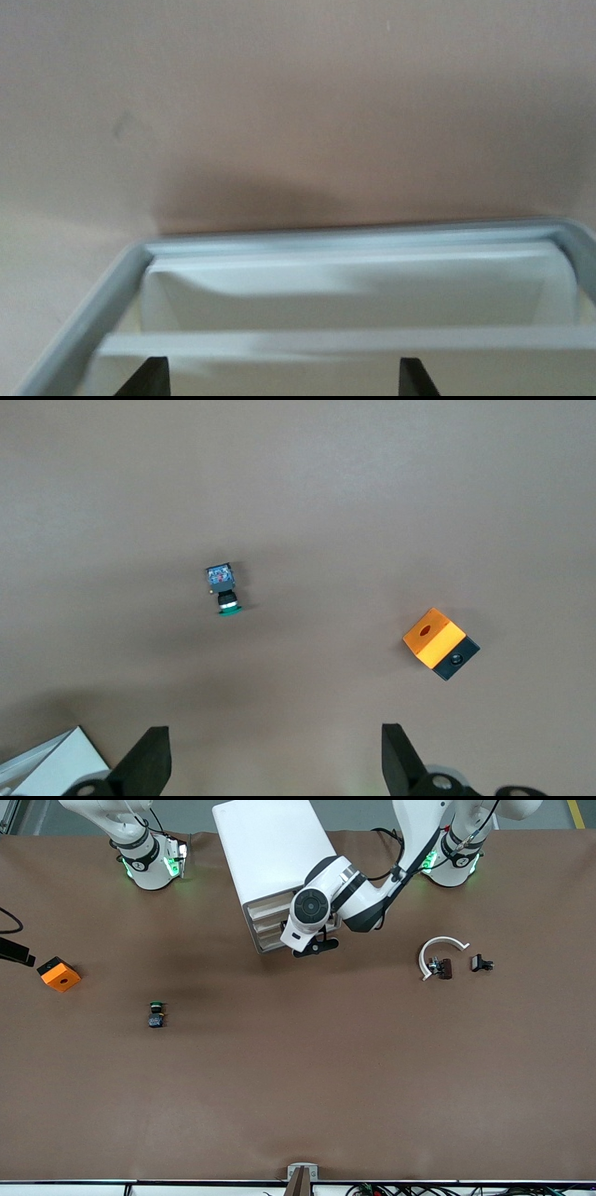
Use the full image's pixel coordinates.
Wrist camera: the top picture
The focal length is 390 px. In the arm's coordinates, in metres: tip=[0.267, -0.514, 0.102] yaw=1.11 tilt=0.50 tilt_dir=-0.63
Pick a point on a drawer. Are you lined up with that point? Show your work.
Drawer: pixel (359, 341)
Where the gripper would land: (291, 337)
Offset right in the image ≈ 0.032 m
Offset up in the image ≈ 0.001 m
Image right, in the arm's axes = (cos(yaw), sin(yaw)) = (cos(1.11), sin(1.11)) = (0.445, 0.896)
Image up, in the arm's axes = (-sin(yaw), cos(yaw)) = (-0.896, 0.445)
Move = offset right × image right + offset up × image up = 0.032 × (0.445, 0.896) + 0.001 × (-0.896, 0.445) = (0.013, 0.029) m
Goal = tip + move = (0.267, -0.514) + (0.013, 0.029) = (0.280, -0.485) m
Length of the move = √(0.013² + 0.029²) = 0.032 m
Lined up (within 0.02 m)? 0.032 ≥ 0.02, so no
